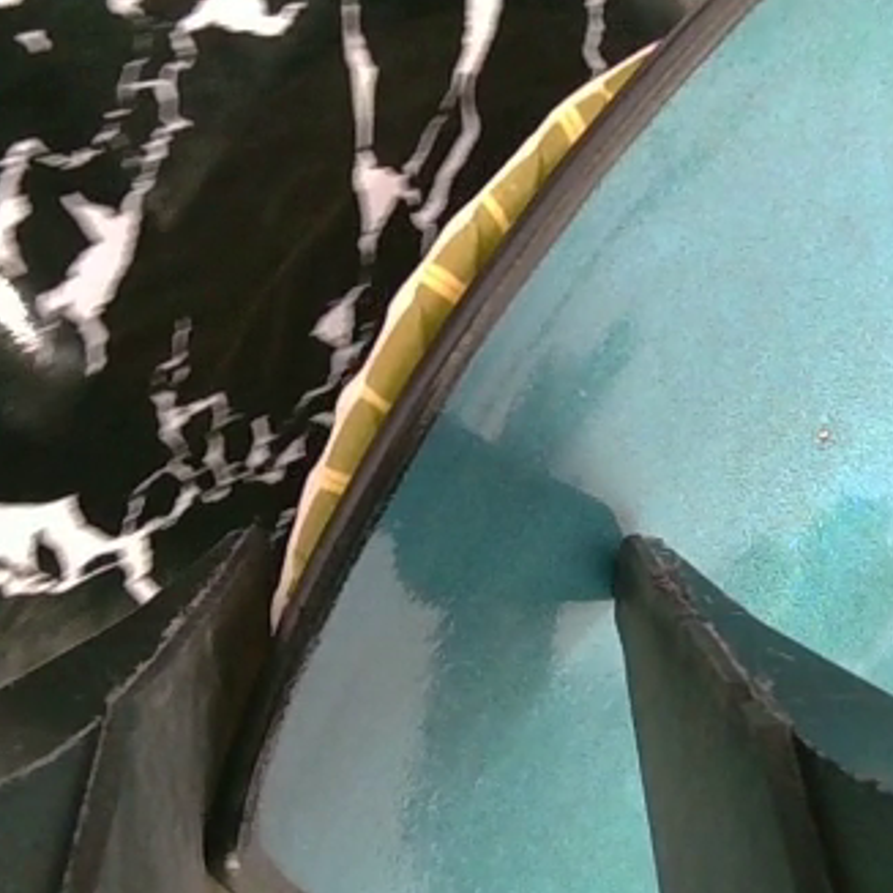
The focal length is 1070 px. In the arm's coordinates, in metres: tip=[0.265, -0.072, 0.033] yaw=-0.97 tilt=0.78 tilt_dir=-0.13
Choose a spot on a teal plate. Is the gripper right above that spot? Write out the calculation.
Teal plate: pixel (872, 315)
Going straight down, the gripper lands at: (451, 566)
Offset right in the image ≈ 0.050 m
Offset up in the image ≈ 0.036 m
Image right, in the arm's axes = (cos(yaw), sin(yaw)) = (cos(-0.97), sin(-0.97)) = (0.565, -0.825)
Image up, in the arm's axes = (-sin(yaw), cos(yaw)) = (0.825, 0.565)
Move = offset right × image right + offset up × image up = 0.050 × (0.565, -0.825) + 0.036 × (0.825, 0.565) = (0.058, -0.021) m
New position = tip + move = (0.265, -0.072) + (0.058, -0.021) = (0.323, -0.093) m
Distance to move = √(0.058² + (-0.021)²) = 0.062 m
Lined up (within 0.02 m)? 0.062 ≥ 0.02, so no
